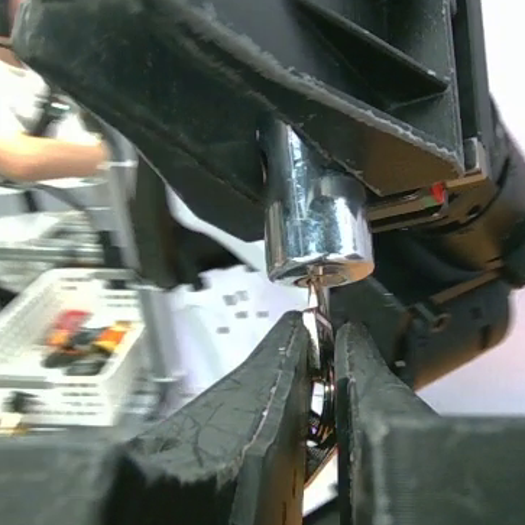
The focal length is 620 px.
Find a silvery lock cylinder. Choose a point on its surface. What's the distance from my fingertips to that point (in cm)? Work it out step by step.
Where the fingertips would meet: at (324, 329), depth ≈ 14.9 cm
Silvery lock cylinder: at (318, 236), depth ≈ 13.0 cm
Forward = object depth - fingertip depth = 13.0 - 14.9 = -1.9 cm
Right of the fingertips ≈ 0.0 cm
Down from the fingertips ≈ -2.2 cm
Straight-line distance = sqrt(forward^2 + right^2 + down^2) = sqrt((-1.9)^2 + 0.0^2 + (-2.2)^2) = 2.9 cm
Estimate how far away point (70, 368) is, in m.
0.866
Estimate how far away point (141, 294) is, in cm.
77.5
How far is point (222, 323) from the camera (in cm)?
46.3
